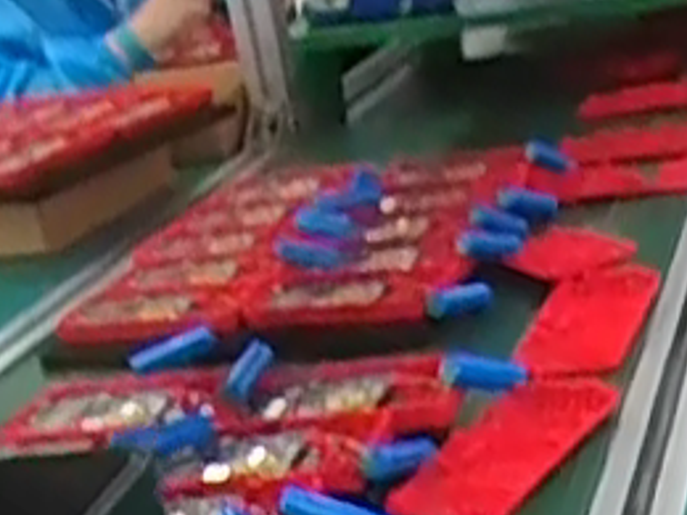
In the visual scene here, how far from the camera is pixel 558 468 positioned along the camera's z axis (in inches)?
26.88

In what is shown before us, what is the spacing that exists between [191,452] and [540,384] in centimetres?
17.5

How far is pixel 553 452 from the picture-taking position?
26.97 inches

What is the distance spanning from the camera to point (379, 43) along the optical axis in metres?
1.563

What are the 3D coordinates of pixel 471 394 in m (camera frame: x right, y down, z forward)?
(0.063, 0.067, 0.751)

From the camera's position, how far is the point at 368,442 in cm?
72.4

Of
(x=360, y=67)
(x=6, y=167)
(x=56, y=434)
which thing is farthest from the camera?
(x=360, y=67)

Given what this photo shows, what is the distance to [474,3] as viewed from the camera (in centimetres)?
194.1

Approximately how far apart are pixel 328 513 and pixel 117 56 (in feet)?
3.895

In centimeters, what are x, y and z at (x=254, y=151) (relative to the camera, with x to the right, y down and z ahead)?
(-8.4, -10.0, 146.8)

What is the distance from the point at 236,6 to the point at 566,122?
33.2 cm

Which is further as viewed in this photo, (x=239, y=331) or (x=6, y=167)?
(x=6, y=167)

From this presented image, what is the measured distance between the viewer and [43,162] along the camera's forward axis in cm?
118.6

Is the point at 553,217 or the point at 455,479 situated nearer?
the point at 455,479

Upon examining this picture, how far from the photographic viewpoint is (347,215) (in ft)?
3.461

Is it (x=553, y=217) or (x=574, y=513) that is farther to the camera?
(x=553, y=217)

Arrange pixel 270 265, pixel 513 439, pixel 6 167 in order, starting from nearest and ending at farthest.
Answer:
pixel 513 439, pixel 270 265, pixel 6 167

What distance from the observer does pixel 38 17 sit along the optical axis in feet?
6.013

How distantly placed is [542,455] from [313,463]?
107mm

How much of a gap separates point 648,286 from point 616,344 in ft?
0.272

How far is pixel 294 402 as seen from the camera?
78.7 cm

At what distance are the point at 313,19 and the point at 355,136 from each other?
17.7 centimetres

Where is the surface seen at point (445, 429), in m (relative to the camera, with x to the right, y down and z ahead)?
(0.049, 0.082, 0.735)
